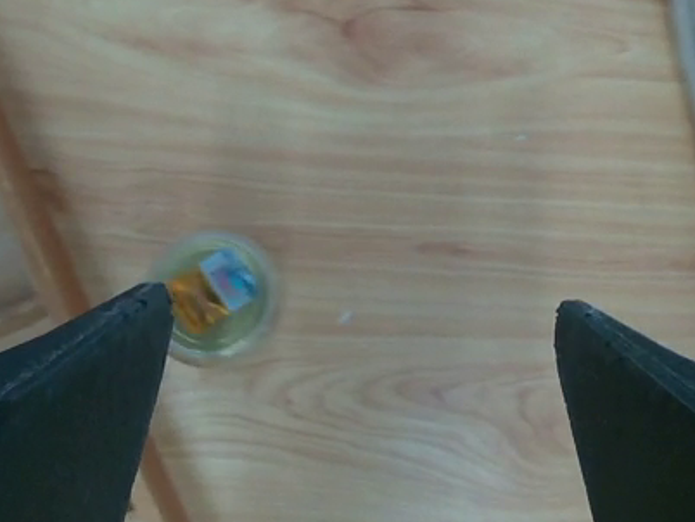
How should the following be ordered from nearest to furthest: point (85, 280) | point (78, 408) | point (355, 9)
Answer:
point (78, 408)
point (85, 280)
point (355, 9)

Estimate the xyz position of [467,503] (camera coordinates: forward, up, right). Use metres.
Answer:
(0.316, -0.112, 0.056)

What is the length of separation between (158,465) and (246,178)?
13.1cm

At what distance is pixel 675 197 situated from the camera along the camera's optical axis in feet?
1.13

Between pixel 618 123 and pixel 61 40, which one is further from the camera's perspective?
pixel 618 123

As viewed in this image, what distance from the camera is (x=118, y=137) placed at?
0.31 metres

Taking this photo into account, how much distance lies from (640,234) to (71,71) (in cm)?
28.8

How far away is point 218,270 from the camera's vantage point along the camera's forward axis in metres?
0.21

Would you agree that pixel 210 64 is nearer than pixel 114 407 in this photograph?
No

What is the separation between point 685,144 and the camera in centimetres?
34.8

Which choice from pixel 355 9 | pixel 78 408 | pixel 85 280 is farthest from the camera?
pixel 355 9

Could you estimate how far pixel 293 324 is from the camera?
312 mm

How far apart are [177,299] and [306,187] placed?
122 millimetres

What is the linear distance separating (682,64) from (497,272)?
0.507 feet

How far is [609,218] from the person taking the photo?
33.8 cm

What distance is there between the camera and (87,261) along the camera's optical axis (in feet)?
0.99

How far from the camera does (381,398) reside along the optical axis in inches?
12.38

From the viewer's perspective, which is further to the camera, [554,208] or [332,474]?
[554,208]

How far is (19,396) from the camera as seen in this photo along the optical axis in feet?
0.29

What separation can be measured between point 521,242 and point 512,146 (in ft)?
0.16

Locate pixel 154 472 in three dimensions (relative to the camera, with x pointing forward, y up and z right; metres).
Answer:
(0.281, -0.086, -0.079)

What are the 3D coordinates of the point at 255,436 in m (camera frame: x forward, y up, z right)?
(0.305, -0.078, -0.041)

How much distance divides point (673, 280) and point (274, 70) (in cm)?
22.6
